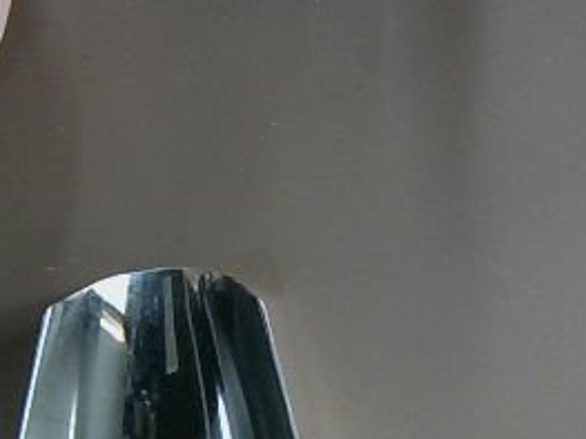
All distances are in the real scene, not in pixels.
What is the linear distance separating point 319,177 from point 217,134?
0.037m

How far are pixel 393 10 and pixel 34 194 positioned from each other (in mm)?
136

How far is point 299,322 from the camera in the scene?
350 mm

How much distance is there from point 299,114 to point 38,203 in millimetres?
92

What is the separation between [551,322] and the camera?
343mm

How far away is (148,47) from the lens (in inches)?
14.19

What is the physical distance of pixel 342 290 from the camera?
1.147 ft

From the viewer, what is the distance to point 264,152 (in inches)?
13.98

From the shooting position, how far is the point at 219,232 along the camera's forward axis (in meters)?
0.354

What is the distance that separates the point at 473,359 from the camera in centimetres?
34.4

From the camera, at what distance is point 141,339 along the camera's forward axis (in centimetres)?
33.8

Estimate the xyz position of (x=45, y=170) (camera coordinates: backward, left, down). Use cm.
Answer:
(-36.0, 8.2, -1.6)

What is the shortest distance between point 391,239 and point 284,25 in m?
0.082

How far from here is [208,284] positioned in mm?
343

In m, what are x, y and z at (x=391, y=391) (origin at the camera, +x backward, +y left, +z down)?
(-0.346, -0.033, 0.058)

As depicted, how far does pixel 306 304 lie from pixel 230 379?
0.039 meters

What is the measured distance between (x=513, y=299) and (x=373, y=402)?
59mm

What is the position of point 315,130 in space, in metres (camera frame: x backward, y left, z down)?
(-0.354, -0.008, -0.030)
